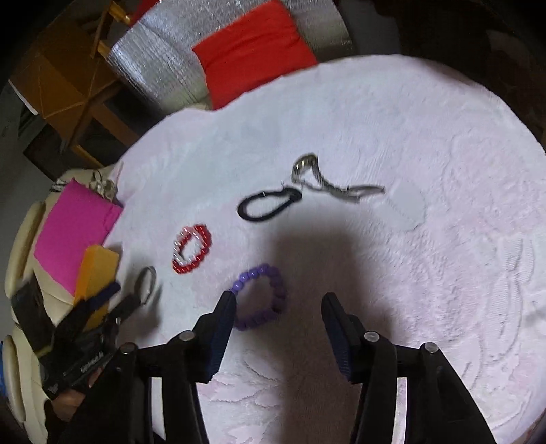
**Question:** Not the pixel distance, the real one: how far is point (x=405, y=100) from point (x=433, y=110)? (Unit: centimeters) Leave out the unit.
**Answer:** 4.3

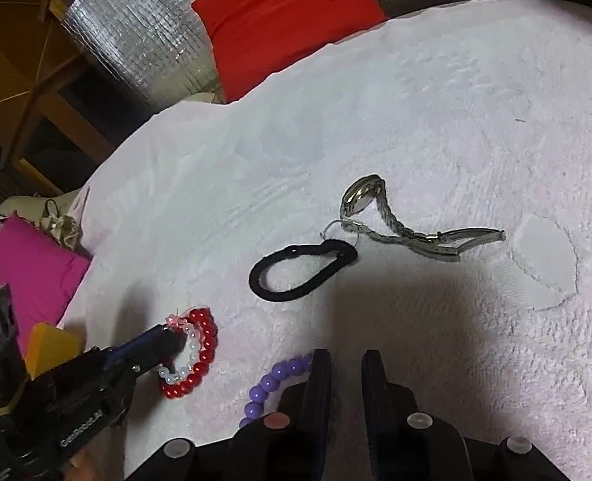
**Question:** Not the pixel distance, the real one: how far is point (x=404, y=464) from point (x=137, y=225)? (Unit: centimeters) Leave out the unit.
**Answer:** 48.7

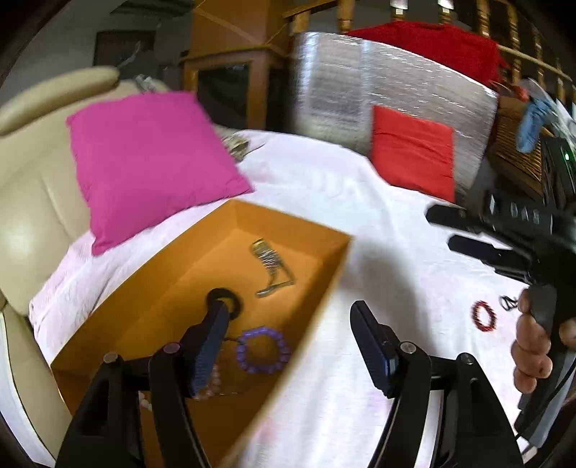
**Question:** Not the pixel distance, the real one: how far is point (x=370, y=344) from point (x=225, y=289)? (Unit: centimeters) Leave out the unit.
**Answer:** 20.9

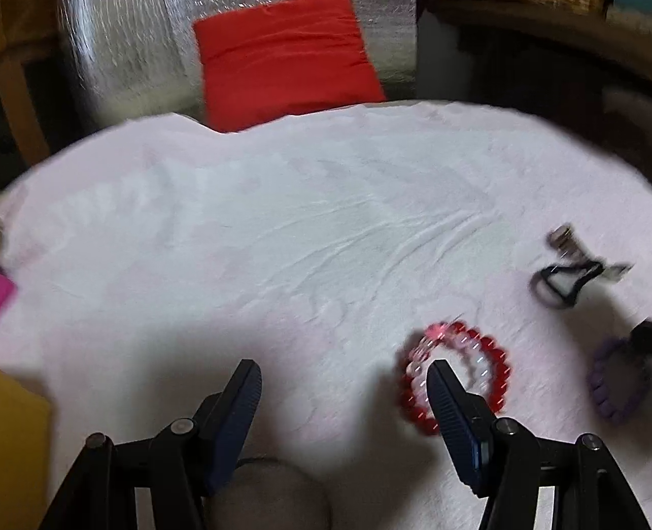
**Question:** Not the pixel distance, the real one: how far is point (x=460, y=357) from point (x=97, y=144)? (Unit: centimeters) Leave out the unit.
**Answer:** 60.4

